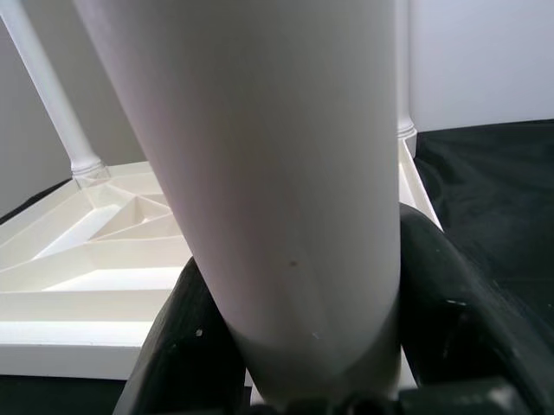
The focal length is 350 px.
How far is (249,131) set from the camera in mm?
52

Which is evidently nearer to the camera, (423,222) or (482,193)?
(423,222)

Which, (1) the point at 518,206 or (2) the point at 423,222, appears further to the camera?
(1) the point at 518,206

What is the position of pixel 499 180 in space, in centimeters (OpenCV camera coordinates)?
(28.8, -2.9, 45.0)

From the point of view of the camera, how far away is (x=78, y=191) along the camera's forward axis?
17.76 inches

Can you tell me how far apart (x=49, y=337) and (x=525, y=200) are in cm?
50.8

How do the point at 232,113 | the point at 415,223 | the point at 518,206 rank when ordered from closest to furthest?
the point at 232,113
the point at 415,223
the point at 518,206

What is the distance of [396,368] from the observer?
2.72 inches

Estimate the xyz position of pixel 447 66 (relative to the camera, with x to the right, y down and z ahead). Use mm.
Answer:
(233, -188, 477)

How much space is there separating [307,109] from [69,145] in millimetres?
494

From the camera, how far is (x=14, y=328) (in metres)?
0.251

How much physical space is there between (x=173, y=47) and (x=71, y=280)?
1.119 ft

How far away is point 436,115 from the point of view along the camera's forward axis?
50.5cm

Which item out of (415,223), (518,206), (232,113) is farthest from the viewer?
(518,206)

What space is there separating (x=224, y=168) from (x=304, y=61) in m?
0.020

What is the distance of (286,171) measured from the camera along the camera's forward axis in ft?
0.178

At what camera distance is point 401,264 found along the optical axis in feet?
0.210

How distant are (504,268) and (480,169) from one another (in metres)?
0.197

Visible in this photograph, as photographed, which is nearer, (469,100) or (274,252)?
(274,252)

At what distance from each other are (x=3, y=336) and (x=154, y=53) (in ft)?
0.929

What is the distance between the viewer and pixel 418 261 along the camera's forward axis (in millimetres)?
62

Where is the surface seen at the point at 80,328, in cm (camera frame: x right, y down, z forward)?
(-14.1, 9.0, 24.8)

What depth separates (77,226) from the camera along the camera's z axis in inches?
16.46
